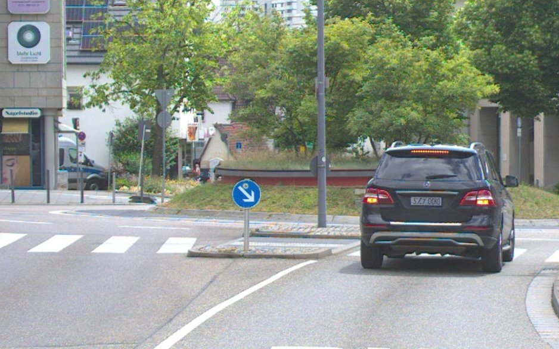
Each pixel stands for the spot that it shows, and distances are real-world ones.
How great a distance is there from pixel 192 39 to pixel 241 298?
53.2 meters

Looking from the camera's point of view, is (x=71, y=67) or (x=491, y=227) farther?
(x=71, y=67)

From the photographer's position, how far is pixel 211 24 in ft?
248

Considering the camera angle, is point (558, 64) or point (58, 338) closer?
point (58, 338)

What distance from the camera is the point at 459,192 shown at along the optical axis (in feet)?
87.7

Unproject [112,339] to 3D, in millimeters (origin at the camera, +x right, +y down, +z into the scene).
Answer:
(-1434, 1403, 17569)

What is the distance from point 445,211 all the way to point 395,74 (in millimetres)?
22780

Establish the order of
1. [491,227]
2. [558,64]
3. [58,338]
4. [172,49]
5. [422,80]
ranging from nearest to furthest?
[58,338] < [491,227] < [422,80] < [558,64] < [172,49]

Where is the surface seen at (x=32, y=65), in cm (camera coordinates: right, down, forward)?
(-928, -405, 7723)

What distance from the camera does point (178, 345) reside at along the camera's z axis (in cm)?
1684

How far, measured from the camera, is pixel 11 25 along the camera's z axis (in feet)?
243

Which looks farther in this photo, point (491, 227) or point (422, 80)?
point (422, 80)

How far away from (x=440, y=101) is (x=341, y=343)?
32125 mm

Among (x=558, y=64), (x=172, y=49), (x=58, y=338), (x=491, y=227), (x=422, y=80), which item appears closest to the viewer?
(x=58, y=338)

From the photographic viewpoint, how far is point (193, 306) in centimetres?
2129

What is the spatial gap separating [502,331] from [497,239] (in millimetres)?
8103

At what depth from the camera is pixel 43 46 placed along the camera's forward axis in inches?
3039

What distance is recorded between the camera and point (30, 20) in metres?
77.1

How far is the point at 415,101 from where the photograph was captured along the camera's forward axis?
4890cm

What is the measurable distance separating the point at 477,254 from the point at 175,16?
49.1 meters

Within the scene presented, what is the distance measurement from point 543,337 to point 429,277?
8498 mm

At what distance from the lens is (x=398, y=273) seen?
89.0 feet

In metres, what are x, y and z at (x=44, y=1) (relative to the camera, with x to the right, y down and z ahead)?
(-8.80, -6.46, 77.07)
